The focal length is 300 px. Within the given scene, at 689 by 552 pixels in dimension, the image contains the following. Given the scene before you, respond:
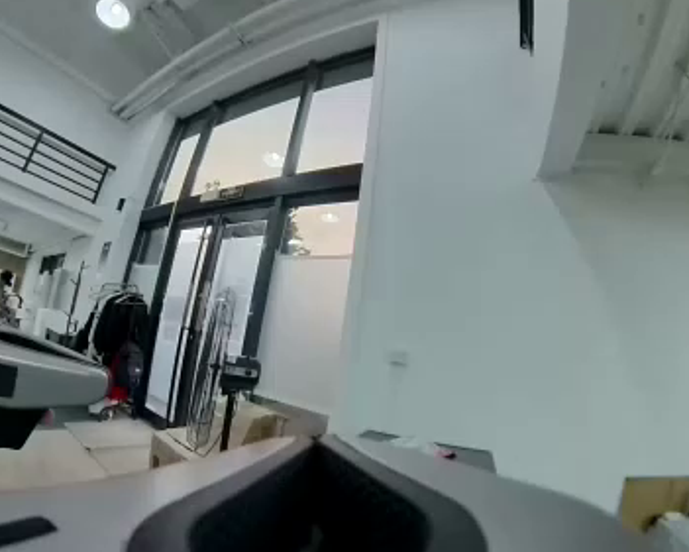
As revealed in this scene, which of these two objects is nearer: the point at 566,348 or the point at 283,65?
the point at 566,348

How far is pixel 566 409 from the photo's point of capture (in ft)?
4.127

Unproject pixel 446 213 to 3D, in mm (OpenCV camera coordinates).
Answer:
(633, -390, 1806)

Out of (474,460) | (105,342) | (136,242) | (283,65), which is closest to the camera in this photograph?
(474,460)

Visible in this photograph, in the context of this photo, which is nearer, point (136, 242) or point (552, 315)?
point (552, 315)

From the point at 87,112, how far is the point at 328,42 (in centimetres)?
421.9

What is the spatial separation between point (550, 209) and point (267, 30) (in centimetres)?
360.7

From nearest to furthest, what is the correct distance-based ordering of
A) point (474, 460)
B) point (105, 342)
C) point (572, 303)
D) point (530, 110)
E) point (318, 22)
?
point (474, 460) < point (572, 303) < point (530, 110) < point (105, 342) < point (318, 22)

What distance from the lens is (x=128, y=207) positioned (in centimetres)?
369.3

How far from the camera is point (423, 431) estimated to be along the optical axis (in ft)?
4.930

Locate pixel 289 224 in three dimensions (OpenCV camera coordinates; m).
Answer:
(-0.503, -0.477, 2.704)

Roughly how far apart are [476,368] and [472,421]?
282 mm

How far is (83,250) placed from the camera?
3.982 m

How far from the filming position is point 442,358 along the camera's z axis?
62.28 inches

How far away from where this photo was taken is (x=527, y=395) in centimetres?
135.7

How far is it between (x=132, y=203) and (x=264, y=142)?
2.325 meters

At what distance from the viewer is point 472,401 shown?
1.455 metres

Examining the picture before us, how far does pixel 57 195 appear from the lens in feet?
10.723

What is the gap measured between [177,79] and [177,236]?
97.79 inches

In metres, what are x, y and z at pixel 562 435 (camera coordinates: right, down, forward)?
(1.123, 0.779, 1.228)

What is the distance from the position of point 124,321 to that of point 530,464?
3733mm

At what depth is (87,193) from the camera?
3914 millimetres
